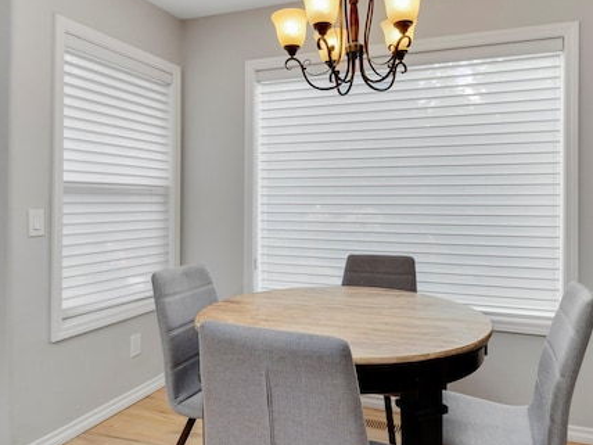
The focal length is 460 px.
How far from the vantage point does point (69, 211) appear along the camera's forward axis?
257 centimetres

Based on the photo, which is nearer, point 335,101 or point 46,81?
point 46,81

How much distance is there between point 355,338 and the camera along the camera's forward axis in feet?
4.83

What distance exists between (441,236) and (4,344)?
7.65 feet

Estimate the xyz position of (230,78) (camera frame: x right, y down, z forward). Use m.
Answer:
(-0.46, -1.00, 3.18)

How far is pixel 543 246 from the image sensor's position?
8.25ft

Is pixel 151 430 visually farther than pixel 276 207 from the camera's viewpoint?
No

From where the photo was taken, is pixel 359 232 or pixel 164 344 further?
pixel 359 232

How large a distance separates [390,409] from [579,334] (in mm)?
1143

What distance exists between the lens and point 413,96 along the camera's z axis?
108 inches

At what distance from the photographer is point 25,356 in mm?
2296

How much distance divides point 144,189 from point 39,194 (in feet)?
2.60

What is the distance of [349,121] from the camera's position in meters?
2.91

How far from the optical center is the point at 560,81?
7.99 feet

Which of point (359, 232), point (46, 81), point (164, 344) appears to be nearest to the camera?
point (164, 344)

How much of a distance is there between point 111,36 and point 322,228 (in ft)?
5.68

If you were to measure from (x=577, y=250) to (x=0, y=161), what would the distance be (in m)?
2.91

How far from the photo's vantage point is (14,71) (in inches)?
86.4

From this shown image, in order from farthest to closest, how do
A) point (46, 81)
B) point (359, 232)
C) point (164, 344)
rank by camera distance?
point (359, 232) → point (46, 81) → point (164, 344)

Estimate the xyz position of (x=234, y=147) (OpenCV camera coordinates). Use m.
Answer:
(-0.42, -0.52, 3.18)

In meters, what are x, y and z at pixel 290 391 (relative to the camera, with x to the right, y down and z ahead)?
(-0.01, 0.39, 1.09)

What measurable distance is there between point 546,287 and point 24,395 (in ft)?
8.96

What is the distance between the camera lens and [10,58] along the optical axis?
7.15 feet
